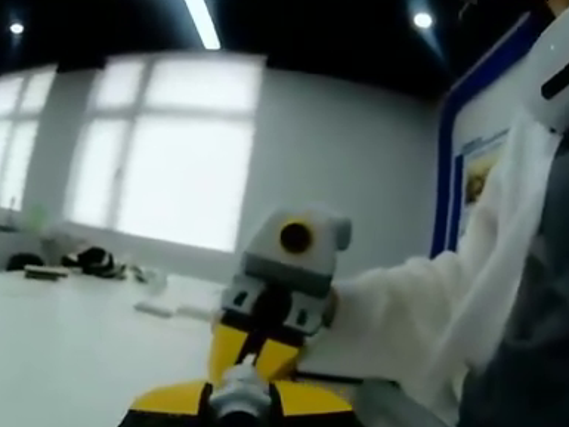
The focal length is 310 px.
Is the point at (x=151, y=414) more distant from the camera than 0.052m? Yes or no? Yes
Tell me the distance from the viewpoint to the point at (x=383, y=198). Approx. 2.49m
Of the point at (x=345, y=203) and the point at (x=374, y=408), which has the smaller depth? The point at (x=374, y=408)
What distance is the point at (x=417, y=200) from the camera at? Approx. 2.50m
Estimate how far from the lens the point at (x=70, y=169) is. Approx. 2.38m
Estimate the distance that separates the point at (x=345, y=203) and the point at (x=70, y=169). Approx. 2.47m
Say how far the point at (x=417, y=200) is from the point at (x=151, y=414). Approx. 2.70m
